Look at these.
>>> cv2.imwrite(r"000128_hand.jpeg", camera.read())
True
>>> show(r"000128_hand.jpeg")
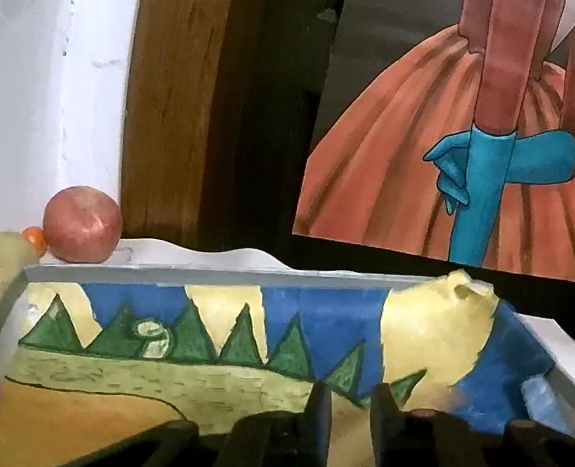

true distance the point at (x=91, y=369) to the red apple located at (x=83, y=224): 5 in
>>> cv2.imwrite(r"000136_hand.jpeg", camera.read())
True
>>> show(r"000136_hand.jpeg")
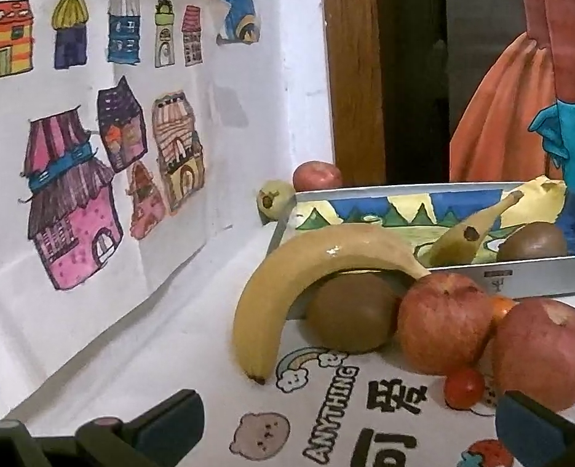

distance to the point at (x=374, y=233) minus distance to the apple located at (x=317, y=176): -12 in
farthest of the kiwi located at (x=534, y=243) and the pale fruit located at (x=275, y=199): The pale fruit
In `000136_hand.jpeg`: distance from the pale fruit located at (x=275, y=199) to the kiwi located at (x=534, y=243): 13 in
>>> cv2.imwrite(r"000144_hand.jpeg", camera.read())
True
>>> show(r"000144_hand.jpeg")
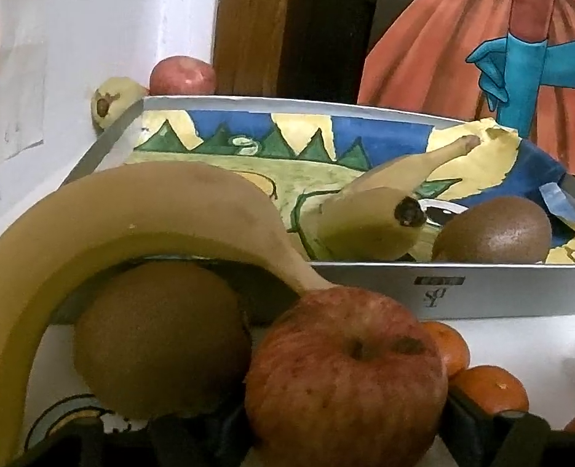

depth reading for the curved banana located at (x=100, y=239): 6 in
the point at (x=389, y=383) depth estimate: 4 in
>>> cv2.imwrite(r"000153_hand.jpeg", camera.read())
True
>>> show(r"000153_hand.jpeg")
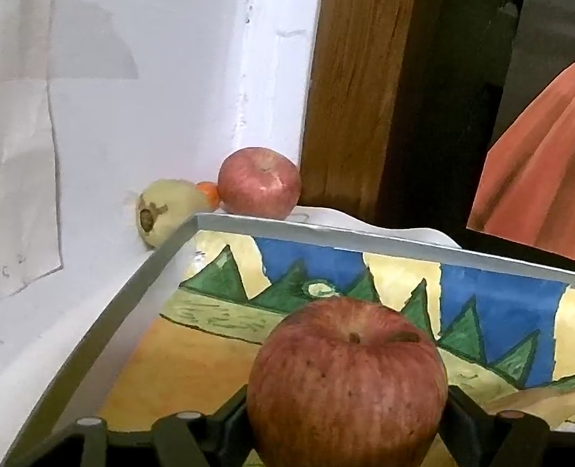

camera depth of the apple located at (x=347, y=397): 4 in
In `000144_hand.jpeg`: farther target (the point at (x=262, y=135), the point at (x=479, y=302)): The point at (x=262, y=135)
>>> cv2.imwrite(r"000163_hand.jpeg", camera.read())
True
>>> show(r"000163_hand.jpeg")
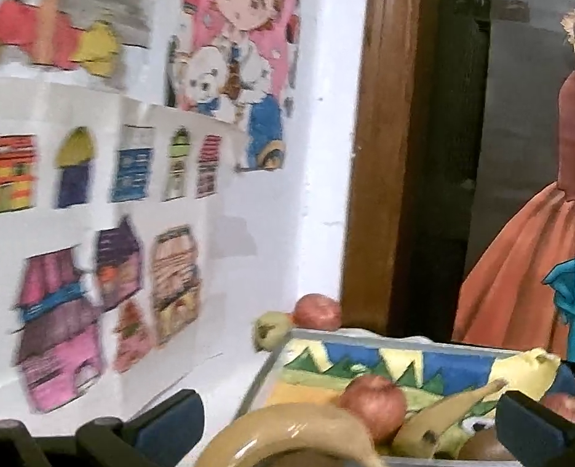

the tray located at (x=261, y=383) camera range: 18 in
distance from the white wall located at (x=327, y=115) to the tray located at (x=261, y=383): 16 in
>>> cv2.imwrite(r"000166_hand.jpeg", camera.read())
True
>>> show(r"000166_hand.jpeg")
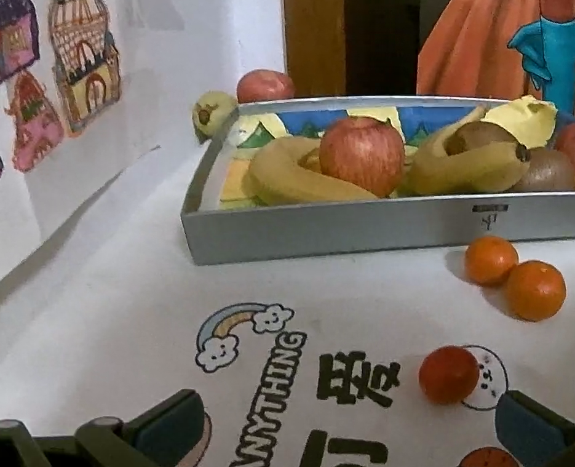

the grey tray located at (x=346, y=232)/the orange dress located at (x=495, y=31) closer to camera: The grey tray
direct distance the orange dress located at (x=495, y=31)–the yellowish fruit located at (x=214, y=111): 21 in
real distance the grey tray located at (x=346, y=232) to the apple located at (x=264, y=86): 12 in
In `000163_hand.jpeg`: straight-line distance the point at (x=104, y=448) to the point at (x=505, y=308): 34 in
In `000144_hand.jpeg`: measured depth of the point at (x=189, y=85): 17 in
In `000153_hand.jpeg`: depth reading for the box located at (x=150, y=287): 10 in
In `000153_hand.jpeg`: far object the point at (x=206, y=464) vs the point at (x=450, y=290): The point at (x=450, y=290)
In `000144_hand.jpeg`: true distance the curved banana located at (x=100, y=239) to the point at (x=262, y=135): 10 in
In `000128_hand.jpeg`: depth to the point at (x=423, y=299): 13 in
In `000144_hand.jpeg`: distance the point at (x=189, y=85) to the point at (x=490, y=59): 19 in
